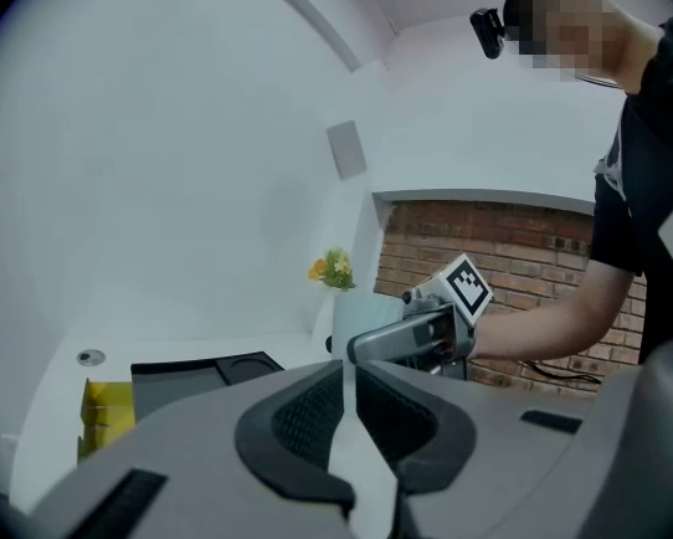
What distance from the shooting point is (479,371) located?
50.5 centimetres

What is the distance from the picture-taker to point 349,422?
0.967 ft

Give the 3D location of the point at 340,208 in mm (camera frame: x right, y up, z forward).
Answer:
(16, 253, 752)

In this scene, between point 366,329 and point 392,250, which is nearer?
point 366,329

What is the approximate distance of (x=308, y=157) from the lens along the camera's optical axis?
650 mm

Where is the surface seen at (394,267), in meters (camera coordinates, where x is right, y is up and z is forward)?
(0.249, 0.009, 0.785)

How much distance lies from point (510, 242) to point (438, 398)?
0.75 meters

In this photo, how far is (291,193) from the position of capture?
631 mm

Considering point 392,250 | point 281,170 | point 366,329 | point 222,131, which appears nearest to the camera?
point 366,329

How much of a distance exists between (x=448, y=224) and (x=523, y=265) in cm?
32.1

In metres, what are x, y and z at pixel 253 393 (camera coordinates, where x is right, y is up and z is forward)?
(-0.037, -0.053, 0.070)

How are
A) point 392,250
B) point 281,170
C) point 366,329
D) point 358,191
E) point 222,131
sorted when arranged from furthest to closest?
point 392,250, point 358,191, point 281,170, point 222,131, point 366,329

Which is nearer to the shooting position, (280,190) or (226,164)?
(226,164)

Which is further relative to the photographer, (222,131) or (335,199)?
(335,199)

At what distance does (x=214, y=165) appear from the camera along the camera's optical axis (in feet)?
1.45

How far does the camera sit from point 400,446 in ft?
0.21

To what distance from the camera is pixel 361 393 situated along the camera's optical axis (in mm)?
97

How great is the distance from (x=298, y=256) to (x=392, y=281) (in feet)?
1.33

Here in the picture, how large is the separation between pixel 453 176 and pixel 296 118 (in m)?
0.60

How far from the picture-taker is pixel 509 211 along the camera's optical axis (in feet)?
1.71

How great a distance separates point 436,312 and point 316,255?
23.95 inches

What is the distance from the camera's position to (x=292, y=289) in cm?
68.9

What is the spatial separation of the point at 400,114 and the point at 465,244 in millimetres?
665
